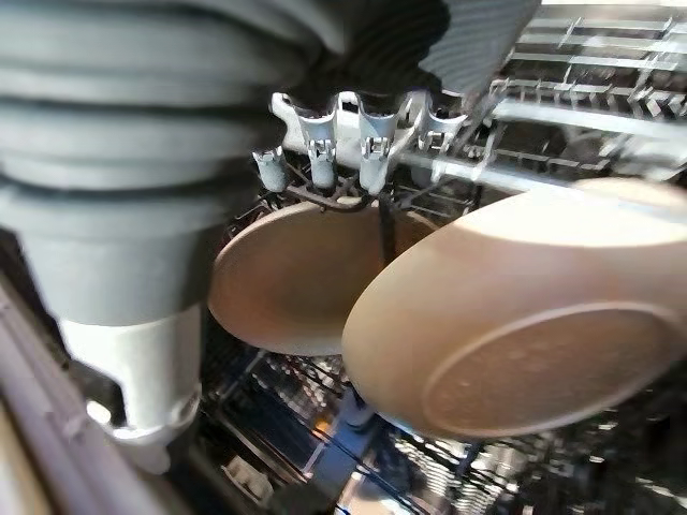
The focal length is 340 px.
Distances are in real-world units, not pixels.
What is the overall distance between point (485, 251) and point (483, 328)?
3.7 centimetres

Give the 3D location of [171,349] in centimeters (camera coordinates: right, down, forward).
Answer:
(-3.3, 1.6, 7.2)

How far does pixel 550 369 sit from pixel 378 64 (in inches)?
7.05

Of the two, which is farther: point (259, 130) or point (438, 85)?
point (438, 85)

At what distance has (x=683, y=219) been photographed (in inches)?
4.64

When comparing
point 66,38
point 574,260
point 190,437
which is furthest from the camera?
point 574,260

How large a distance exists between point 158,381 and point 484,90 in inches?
4.33

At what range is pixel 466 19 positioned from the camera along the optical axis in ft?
0.205

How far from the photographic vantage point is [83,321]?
61 millimetres

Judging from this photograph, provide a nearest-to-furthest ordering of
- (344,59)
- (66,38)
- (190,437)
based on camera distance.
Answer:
(66,38) → (344,59) → (190,437)

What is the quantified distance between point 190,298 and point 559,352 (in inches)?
6.89

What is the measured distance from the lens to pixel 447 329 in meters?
0.148

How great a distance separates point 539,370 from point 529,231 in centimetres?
9.1

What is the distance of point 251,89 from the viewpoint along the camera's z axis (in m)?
0.049

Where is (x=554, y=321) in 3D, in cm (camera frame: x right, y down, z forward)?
(9.8, 2.0, 14.7)

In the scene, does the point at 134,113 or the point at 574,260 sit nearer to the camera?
the point at 134,113

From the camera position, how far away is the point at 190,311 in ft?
0.229

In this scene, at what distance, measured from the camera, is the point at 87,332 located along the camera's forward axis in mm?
63

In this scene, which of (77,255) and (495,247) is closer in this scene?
(77,255)

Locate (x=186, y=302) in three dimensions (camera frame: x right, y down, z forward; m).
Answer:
(-0.028, 0.006, 0.067)

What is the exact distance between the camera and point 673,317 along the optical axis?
0.478 feet

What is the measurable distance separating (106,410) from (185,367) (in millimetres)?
18

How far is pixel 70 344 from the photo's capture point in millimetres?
67
